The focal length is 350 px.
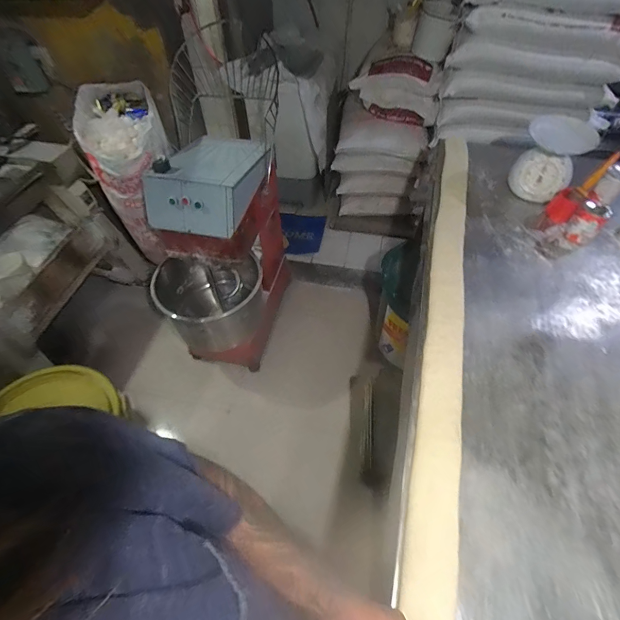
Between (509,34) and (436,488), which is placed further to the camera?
(509,34)

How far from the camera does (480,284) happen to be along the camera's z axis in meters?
0.961

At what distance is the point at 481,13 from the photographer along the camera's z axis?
1384 mm

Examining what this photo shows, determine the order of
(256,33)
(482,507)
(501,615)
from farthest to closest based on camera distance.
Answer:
(256,33) → (482,507) → (501,615)

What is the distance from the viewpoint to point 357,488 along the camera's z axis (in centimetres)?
131.3

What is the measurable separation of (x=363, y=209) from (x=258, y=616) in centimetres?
206.9

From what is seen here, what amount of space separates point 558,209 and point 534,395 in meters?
0.654

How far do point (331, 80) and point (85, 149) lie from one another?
165.4 centimetres

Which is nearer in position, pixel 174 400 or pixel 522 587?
pixel 522 587

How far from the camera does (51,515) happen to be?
168 millimetres

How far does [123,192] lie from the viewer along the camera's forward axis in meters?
1.377

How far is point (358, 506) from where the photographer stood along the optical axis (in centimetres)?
126.5

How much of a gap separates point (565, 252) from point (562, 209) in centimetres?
15.8

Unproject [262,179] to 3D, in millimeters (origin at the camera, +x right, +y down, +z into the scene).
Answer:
(-182, -496, 1350)

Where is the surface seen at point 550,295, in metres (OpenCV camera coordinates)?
(0.644, -0.039, 0.947)

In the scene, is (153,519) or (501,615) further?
(501,615)

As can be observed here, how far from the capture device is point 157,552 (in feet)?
0.790

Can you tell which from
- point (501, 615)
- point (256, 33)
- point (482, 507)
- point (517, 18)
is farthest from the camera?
point (256, 33)

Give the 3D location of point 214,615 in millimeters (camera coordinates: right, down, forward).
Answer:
(-69, 220, 256)

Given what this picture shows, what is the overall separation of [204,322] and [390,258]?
0.771m

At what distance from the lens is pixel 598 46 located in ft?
4.453

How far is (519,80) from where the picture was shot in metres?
1.513

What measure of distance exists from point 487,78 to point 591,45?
1.176ft
